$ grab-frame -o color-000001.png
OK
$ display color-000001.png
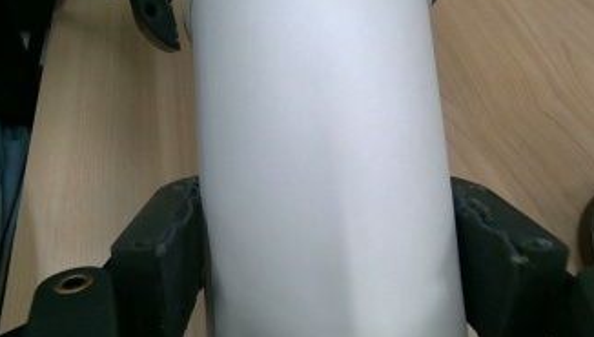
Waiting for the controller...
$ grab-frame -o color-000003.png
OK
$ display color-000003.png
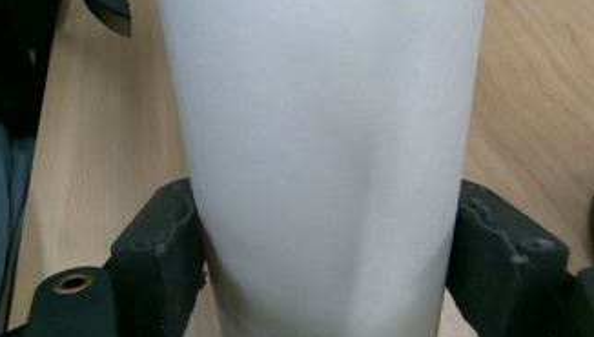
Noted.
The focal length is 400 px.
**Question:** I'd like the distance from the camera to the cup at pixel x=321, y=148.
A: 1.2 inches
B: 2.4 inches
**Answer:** B

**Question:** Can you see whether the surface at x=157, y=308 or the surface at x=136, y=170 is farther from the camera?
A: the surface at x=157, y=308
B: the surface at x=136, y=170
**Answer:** B

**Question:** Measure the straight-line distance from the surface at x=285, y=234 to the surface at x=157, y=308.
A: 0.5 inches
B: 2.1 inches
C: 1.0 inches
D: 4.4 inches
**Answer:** C

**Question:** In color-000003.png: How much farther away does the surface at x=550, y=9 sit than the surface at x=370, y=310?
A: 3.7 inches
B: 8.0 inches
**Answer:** B

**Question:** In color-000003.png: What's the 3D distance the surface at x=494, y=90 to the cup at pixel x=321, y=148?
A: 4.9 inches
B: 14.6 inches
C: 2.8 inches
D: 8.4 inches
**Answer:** D

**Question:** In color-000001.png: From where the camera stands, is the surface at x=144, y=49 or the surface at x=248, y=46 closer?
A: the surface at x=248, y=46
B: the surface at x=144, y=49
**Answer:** A

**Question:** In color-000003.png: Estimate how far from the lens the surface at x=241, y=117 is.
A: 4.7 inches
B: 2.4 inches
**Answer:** B

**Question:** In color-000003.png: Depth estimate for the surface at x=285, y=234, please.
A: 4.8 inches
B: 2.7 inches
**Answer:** B

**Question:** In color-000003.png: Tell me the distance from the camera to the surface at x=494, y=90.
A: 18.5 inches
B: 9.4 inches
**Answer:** B

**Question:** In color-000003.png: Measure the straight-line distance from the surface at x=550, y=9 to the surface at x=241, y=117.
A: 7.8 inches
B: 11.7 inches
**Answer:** B

